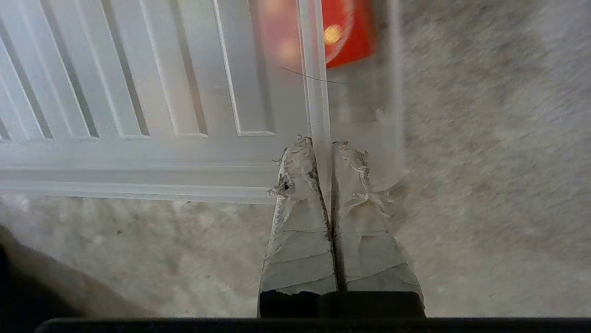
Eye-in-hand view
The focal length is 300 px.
Prompt: Determine whether the ribbed lid @ column 139, row 92 is located at a distance greater than 110 mm from the camera.
Response: yes

Prompt: the spot at column 497, row 98 vs the red die @ column 346, row 32, which is further away
Response: spot at column 497, row 98

Prompt: Depth to the spot at column 530, row 184, please. Use millimetres.
Response: 199

